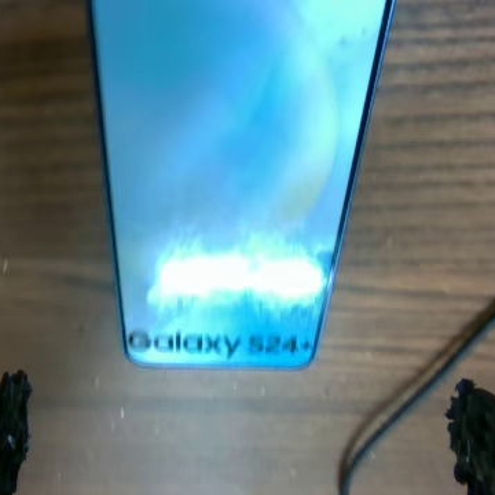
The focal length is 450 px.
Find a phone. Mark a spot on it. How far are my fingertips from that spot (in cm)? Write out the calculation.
Where the fingertips would meet: pixel (240, 406), depth ≈ 9.5 cm
Phone: pixel (235, 77), depth ≈ 11.4 cm
Forward = object depth - fingertip depth = 11.4 - 9.5 = 1.9 cm
Right of the fingertips ≈ -0.1 cm
Down from the fingertips ≈ -7.7 cm
Straight-line distance = √(forward² + right² + down²) = √(1.9² + (-0.1)² + (-7.7)²) = 7.9 cm
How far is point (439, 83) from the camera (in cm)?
12.9
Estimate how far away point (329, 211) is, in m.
0.138
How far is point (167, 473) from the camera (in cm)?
23.2
